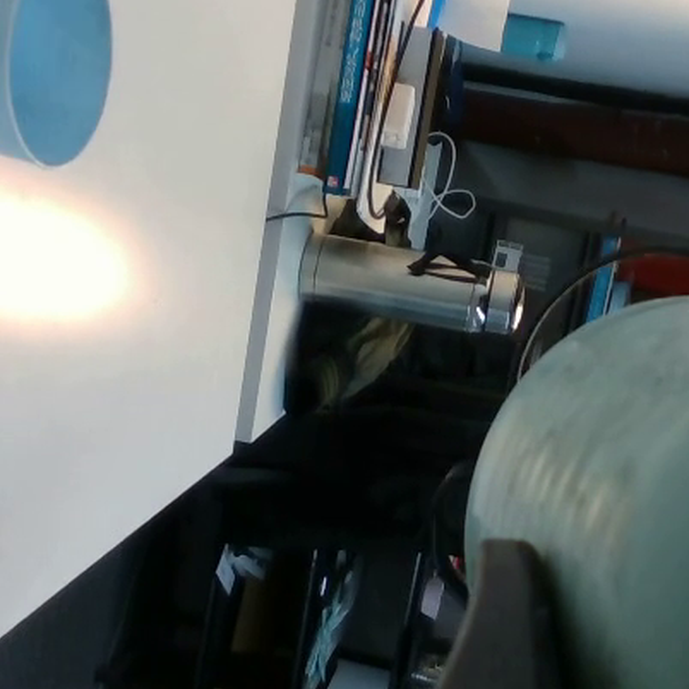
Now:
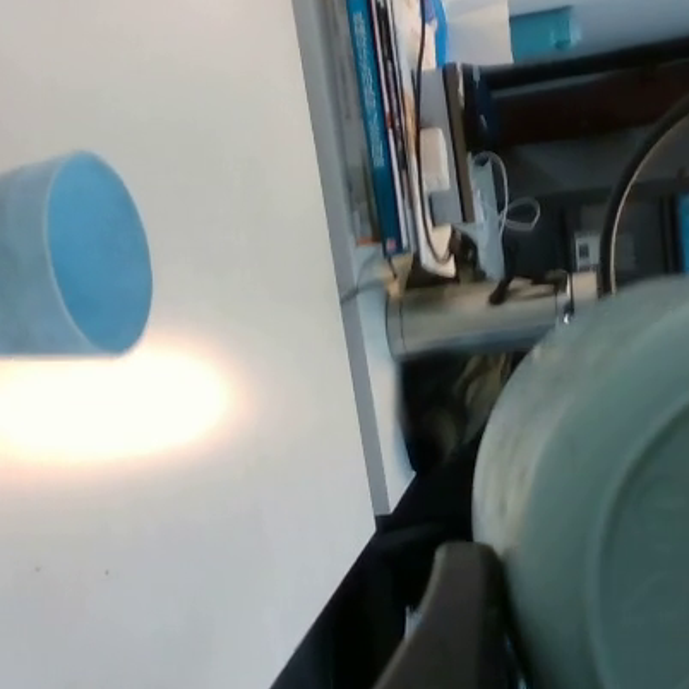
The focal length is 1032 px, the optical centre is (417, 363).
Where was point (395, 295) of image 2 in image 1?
[318, 233]
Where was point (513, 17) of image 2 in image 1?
[509, 12]
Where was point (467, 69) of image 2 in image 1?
[450, 44]
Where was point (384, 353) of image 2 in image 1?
[292, 287]
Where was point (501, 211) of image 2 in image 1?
[438, 194]
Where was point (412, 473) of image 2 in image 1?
[281, 412]
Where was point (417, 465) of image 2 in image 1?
[290, 405]
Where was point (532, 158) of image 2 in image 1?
[479, 157]
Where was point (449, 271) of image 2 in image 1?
[379, 228]
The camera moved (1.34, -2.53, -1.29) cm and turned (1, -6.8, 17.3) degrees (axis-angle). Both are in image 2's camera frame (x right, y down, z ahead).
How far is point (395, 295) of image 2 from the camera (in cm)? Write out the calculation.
Same point in image 1: (318, 233)
Lens distortion: small
Without the rotation = (318, 233) rotated by (-1, 6.8, -17.3) degrees = (408, 269)
Disparity in y = 269 - 295 = -26 px
Pixels from centre = 269 - 363 = -94 px
Depth = (focal length · move down - pixels from centre · move ahead) / disparity = (1032 · (-2.53) - (-94) · (-1.29)) / (-26) = (-2610.96 - 121.26) / (-26) = -2732.22 / (-26) = 105.1 cm
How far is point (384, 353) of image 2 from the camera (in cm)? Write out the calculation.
Same point in image 1: (292, 287)
Lens distortion: small
Without the rotation = (292, 287) rotated by (-1, 6.8, -17.3) degrees = (399, 327)
Disparity in y = 327 - 353 = -26 px
Pixels from centre = 327 - 363 = -36 px
Depth = (focal length · move down - pixels from centre · move ahead) / disparity = (1032 · (-2.53) - (-36) · (-1.29)) / (-26) = (-2610.96 - 46.44) / (-26) = -2657.4 / (-26) = 102.2 cm
